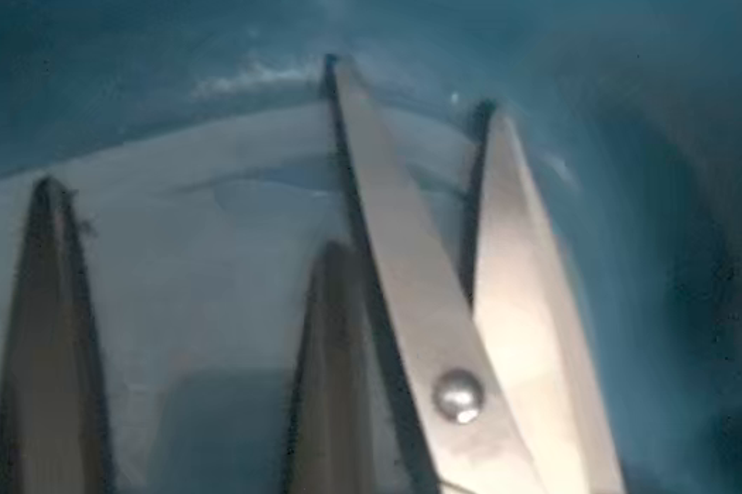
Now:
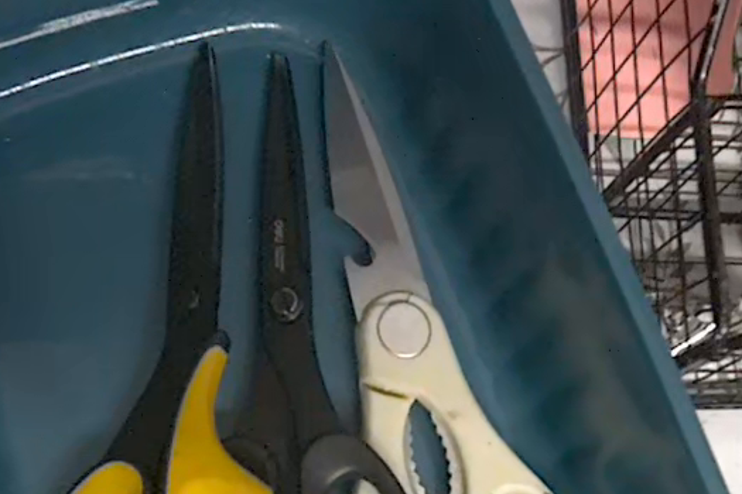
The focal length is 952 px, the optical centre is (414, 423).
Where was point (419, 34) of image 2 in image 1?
out of view
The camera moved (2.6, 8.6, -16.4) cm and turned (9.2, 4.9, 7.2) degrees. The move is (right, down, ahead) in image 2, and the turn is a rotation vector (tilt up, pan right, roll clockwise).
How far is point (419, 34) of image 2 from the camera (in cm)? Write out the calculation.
Same point in image 1: out of view, so can't triangulate
Estimated depth ~ 25.7 cm
